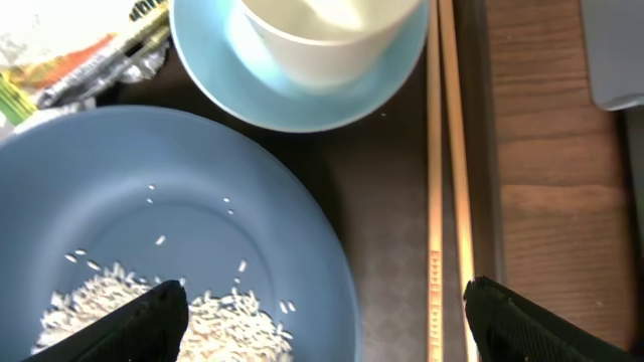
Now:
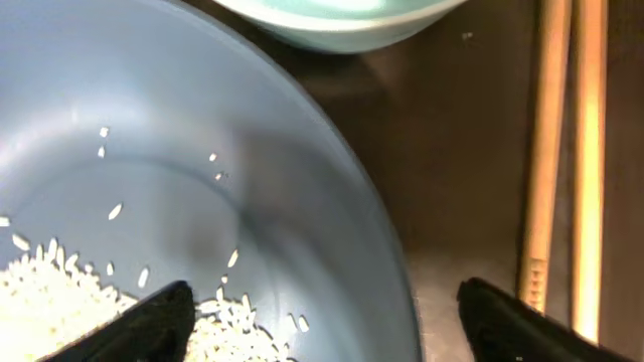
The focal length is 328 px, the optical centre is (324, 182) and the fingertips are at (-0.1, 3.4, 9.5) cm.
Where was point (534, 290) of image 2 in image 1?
[434, 270]
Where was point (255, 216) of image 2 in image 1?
[256, 237]
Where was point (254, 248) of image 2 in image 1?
[256, 258]
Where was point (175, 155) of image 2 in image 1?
[201, 199]
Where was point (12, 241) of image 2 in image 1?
[87, 266]
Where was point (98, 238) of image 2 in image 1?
[148, 259]
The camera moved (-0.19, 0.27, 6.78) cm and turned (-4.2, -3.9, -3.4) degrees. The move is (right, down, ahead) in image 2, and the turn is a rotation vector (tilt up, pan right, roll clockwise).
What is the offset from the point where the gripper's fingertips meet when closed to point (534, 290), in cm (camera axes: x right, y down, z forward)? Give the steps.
In image 1: (434, 270)
Lens distortion: small
With the camera's turn undone = (434, 270) rotated by (4.2, 3.9, 3.4) degrees = (452, 254)
Parallax in x = 452 − 534 = -82 px
Pixels from centre = 452 − 324 = 128 px
Depth = (focal length × move right − pixels from centre × move ahead) ÷ parallax = (328 × (-0.19) − 128 × 6.78) ÷ (-82) = (-62.32 − 867.84) ÷ (-82) = -930.16 ÷ (-82) = 11.3 cm
Right of the camera = (x − centre x) × depth ÷ focal length = (534 − 324) × 11.3 ÷ 328 = 7.2 cm
Down from the camera = (y − centre y) × depth ÷ focal length = (290 − 182) × 11.3 ÷ 328 = 3.7 cm
Offset = (right, down, depth) − fingertips = (7.2, 3.7, 11.3) − (-0.1, 3.4, 9.5) = (7.3, 0.3, 1.8) cm
Would closing now pinch that exact spot? no
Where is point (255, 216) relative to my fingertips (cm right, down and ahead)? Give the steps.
In image 1: (256, 237)
Lens distortion: small
With the camera's turn undone = (256, 237) rotated by (4.2, 3.9, 3.4) degrees = (277, 209)
Parallax in x = 277 − 255 = 22 px
Pixels from centre = 277 − 324 = -47 px
Depth = (focal length × move right − pixels from centre × move ahead) ÷ parallax = (328 × (-0.19) − (-47) × 6.78) ÷ 22 = (-62.32 − (-318.66)) ÷ 22 = 256.34 ÷ 22 = 11.7 cm
Right of the camera = (x − centre x) × depth ÷ focal length = (255 − 324) × 11.7 ÷ 328 = -2.5 cm
Down from the camera = (y − centre y) × depth ÷ focal length = (216 − 182) × 11.7 ÷ 328 = 1.2 cm
Offset = (right, down, depth) − fingertips = (-2.5, 1.2, 11.7) − (-0.1, 3.4, 9.5) = (-2.4, -2.2, 2.2) cm
Would closing now pinch that exact spot? no
